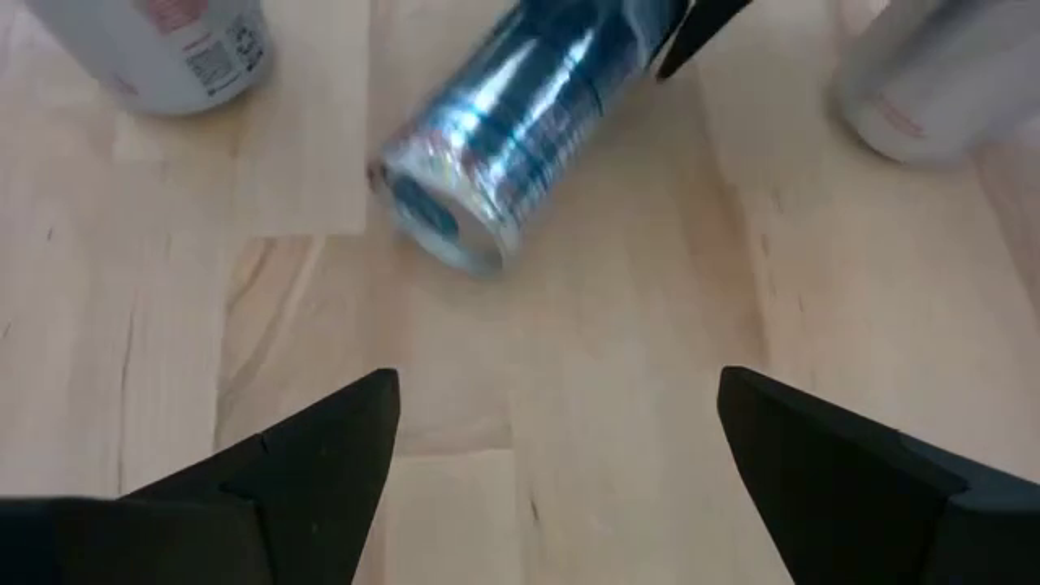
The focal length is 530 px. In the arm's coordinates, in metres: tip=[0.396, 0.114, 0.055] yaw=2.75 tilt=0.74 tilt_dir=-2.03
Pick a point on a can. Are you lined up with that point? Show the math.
Can: at (936, 86)
Going straight down, the gripper lands at: (537, 426)
Gap right in the image ≈ 0.138 m
Gap up in the image ≈ 0.110 m
Image right, in the arm's axes = (cos(yaw), sin(yaw)) = (cos(2.75), sin(2.75)) = (-0.924, 0.382)
Image up, in the arm's axes = (-sin(yaw), cos(yaw)) = (-0.382, -0.924)
Move = gap right · image right + gap up · image up = 0.138 · (-0.924, 0.382) + 0.110 · (-0.382, -0.924) = (-0.170, -0.049) m
Goal = tip + move = (0.396, 0.114) + (-0.170, -0.049) = (0.226, 0.065) m
Length of the move = √((-0.170)² + (-0.049)²) = 0.177 m
Lined up (within 0.02 m)? 0.177 ≥ 0.02, so no
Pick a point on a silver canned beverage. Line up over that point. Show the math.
Silver canned beverage: at (174, 51)
Going straight down, the gripper lands at: (537, 426)
Gap right in the image ≈ -0.118 m
Gap up in the image ≈ 0.110 m
Image right, in the arm's axes = (cos(yaw), sin(yaw)) = (cos(2.75), sin(2.75)) = (-0.924, 0.382)
Image up, in the arm's axes = (-sin(yaw), cos(yaw)) = (-0.382, -0.924)
Move = gap right · image right + gap up · image up = -0.118 · (-0.924, 0.382) + 0.110 · (-0.382, -0.924) = (0.067, -0.147) m
Goal = tip + move = (0.396, 0.114) + (0.067, -0.147) = (0.463, -0.033) m
Length of the move = √(0.067² + (-0.147)²) = 0.162 m
Lined up before moving (within 0.02 m)? 0.162 ≥ 0.02, so no
